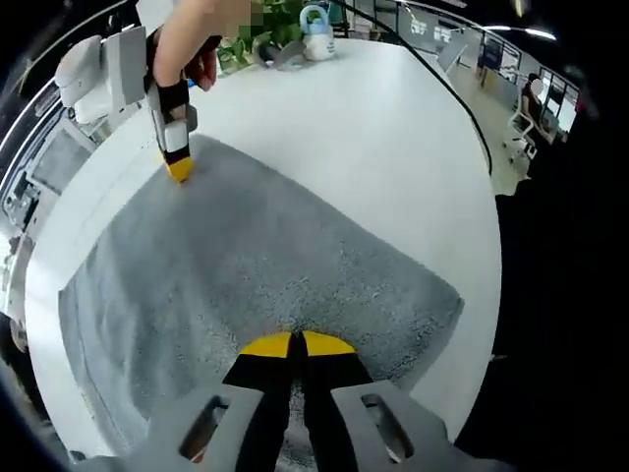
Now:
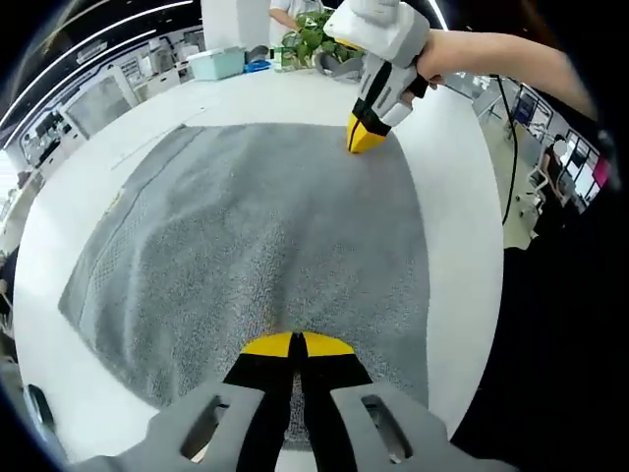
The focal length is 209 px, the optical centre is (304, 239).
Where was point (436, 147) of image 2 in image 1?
[401, 126]
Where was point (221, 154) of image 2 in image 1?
[152, 215]
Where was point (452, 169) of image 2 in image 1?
[424, 152]
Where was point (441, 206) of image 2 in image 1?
[411, 217]
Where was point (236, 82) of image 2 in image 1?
hidden
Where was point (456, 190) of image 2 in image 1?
[432, 183]
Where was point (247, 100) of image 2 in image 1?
hidden
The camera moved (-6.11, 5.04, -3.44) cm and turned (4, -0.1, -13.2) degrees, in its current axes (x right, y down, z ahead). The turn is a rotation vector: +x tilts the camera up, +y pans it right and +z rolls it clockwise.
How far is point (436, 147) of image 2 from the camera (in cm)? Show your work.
In image 1: (401, 126)
Lens distortion: too large to triangulate
Estimated depth: about 27.4 cm
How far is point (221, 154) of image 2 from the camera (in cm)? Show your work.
In image 1: (152, 215)
Lens distortion: too large to triangulate
Estimated depth: about 22.5 cm
